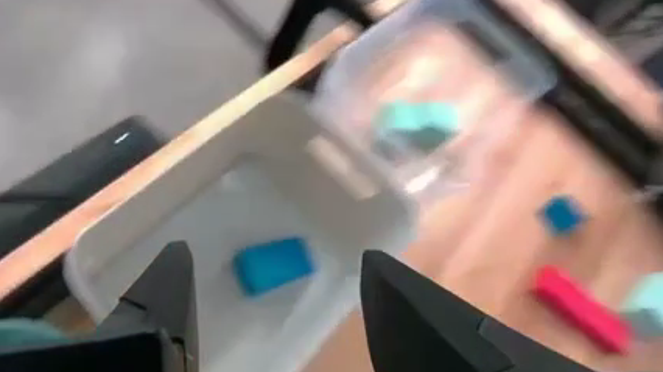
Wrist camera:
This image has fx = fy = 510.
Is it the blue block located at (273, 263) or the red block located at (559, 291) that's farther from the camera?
Between the red block located at (559, 291) and the blue block located at (273, 263), the one that lies farther from the camera is the red block.

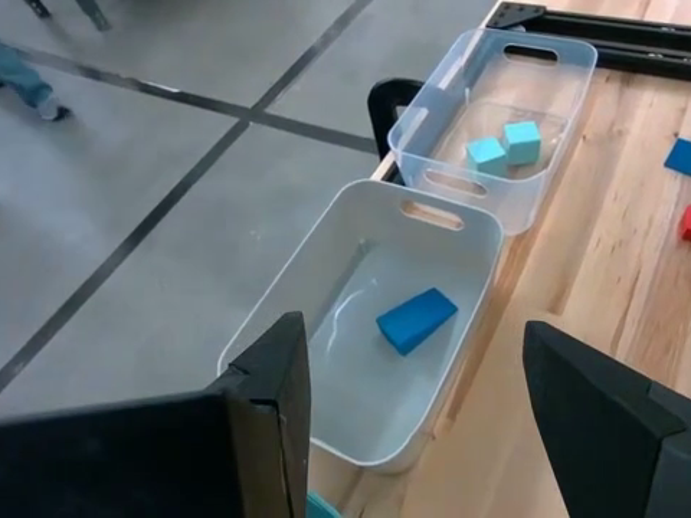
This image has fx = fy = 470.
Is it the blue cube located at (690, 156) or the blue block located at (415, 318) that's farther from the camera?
Between the blue block located at (415, 318) and the blue cube located at (690, 156), the one that lies farther from the camera is the blue cube.

